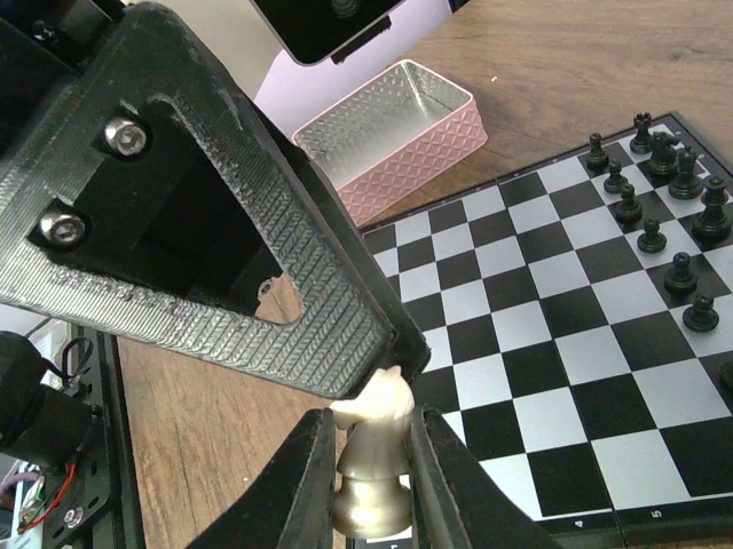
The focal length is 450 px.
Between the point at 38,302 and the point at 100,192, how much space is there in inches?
0.92

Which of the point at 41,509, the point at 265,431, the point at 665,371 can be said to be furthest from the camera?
the point at 41,509

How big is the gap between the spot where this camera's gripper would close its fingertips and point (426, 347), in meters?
0.023

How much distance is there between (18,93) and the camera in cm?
8.2

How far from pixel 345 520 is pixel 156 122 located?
0.085 meters

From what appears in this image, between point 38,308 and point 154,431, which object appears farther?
point 154,431

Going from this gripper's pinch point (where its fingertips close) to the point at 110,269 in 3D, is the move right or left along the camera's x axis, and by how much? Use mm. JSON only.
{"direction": "left", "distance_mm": 56}

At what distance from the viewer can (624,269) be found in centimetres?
27.8

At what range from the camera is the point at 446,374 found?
28.9 centimetres

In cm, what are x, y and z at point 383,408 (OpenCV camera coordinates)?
(0.4, 2.7, 9.0)

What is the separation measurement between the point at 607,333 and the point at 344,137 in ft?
1.367

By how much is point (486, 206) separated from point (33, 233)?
0.333 meters

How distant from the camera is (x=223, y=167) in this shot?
0.081 m

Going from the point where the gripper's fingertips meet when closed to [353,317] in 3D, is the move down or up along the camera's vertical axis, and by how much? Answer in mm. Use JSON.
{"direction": "up", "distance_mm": 27}

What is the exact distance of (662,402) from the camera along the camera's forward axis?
0.735 feet

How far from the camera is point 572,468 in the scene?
8.83 inches

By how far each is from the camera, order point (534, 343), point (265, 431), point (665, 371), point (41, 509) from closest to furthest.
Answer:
point (665, 371)
point (534, 343)
point (265, 431)
point (41, 509)

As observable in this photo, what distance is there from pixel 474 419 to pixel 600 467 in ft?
0.224

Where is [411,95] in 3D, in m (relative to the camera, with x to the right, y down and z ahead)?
(0.061, -0.229, 0.568)

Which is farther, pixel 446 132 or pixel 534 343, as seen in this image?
pixel 446 132

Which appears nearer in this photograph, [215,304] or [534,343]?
[215,304]

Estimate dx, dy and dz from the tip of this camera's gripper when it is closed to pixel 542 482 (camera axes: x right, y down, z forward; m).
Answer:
(0.089, 0.072, 0.131)

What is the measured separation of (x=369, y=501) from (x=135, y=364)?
475mm

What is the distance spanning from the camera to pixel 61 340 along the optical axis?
587 millimetres

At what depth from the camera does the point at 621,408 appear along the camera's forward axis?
9.08 inches

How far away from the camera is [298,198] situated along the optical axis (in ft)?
0.261

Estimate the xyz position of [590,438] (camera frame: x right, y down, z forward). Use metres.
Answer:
(0.117, 0.085, 0.229)
